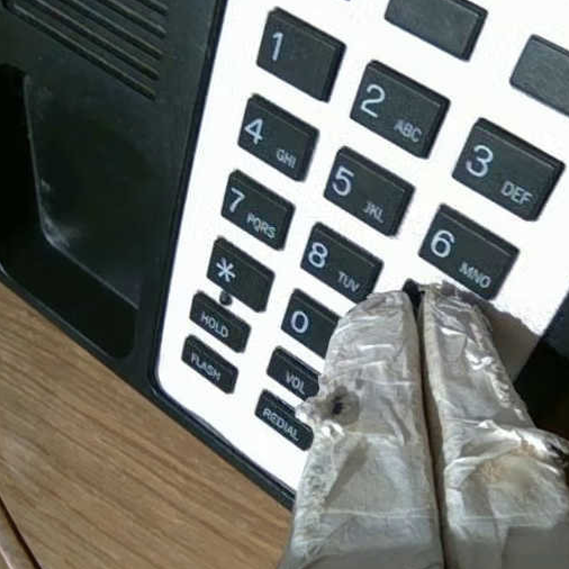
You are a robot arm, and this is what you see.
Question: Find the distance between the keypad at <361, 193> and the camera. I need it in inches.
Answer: about 4.8 inches

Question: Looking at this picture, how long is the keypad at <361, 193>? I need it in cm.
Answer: about 1.5 centimetres

